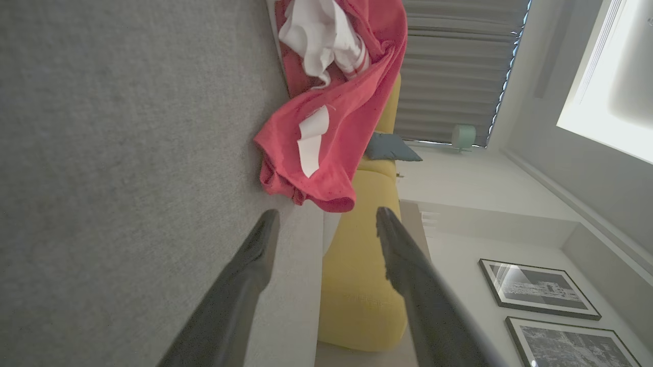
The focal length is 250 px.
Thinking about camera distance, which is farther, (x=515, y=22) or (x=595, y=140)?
(x=515, y=22)

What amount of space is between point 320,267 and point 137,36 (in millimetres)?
430

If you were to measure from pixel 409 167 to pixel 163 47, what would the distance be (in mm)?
2867

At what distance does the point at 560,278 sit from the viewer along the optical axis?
1677mm

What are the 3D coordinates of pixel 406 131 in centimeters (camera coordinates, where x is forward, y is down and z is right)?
(374.3, -95.2, 119.6)

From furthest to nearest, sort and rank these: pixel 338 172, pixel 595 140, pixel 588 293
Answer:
pixel 595 140 > pixel 588 293 > pixel 338 172

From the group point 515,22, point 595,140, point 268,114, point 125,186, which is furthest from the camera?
point 515,22

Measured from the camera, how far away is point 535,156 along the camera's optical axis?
9.392ft

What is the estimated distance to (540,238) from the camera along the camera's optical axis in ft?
6.602

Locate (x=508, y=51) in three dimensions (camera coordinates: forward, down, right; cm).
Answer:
(302.8, -180.3, 228.5)

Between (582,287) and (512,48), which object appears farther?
(512,48)

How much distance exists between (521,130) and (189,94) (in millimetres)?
4116

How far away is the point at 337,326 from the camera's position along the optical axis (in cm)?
89.6

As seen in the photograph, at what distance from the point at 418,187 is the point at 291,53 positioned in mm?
2310

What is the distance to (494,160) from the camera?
316.9 cm

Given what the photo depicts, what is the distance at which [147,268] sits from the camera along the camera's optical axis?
11.4 centimetres

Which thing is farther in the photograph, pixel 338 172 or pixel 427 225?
pixel 427 225

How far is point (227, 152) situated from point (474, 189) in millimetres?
2621

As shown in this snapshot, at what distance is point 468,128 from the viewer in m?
3.067

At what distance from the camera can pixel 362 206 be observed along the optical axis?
134.6cm

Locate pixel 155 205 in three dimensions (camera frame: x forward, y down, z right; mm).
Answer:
(113, 5, -78)

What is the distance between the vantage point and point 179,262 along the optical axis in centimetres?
13.1

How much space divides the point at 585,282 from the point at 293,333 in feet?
7.596
